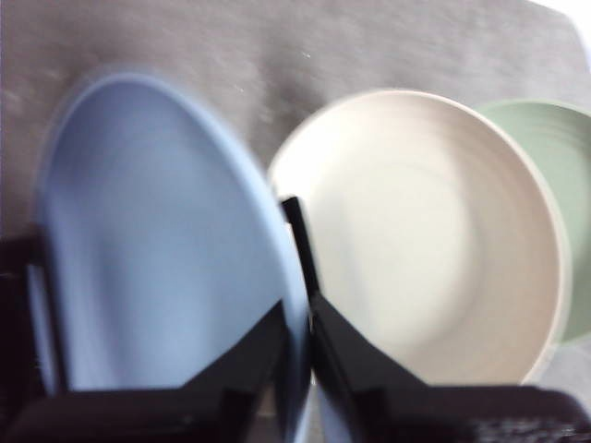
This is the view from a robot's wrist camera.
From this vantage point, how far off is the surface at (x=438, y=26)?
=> Approximately 54.5 centimetres.
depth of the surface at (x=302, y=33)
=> 42.2 centimetres from the camera.
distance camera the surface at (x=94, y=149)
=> Its depth is about 20.1 centimetres.
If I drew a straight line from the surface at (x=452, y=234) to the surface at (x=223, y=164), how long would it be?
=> I get 16.4 centimetres.
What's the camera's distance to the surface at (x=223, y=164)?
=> 15.0 centimetres.
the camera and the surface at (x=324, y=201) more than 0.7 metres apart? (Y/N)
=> N
